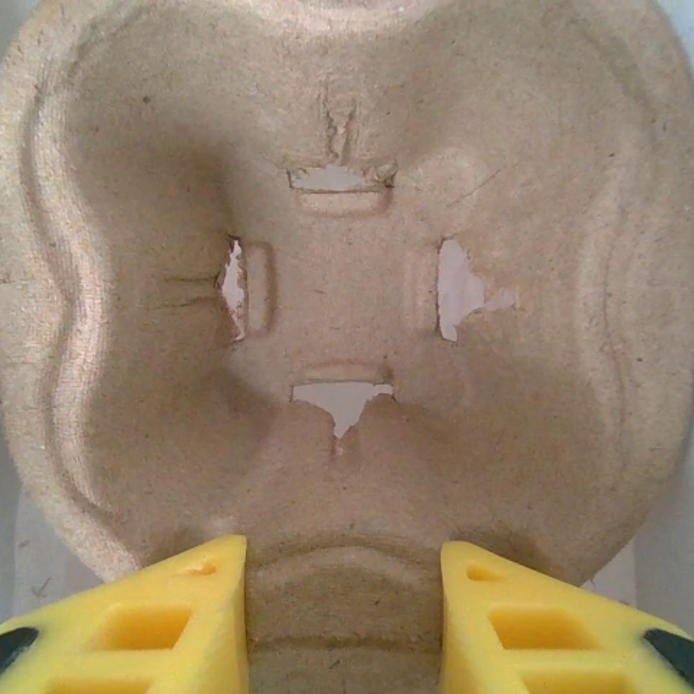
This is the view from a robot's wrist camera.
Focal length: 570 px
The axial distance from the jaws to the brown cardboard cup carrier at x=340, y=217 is 0.05 m.
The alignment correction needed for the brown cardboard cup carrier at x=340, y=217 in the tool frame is 0.00 m left and 0.05 m up.
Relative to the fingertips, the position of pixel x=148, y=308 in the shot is higher.
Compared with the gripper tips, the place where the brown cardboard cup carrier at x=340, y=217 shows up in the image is higher.
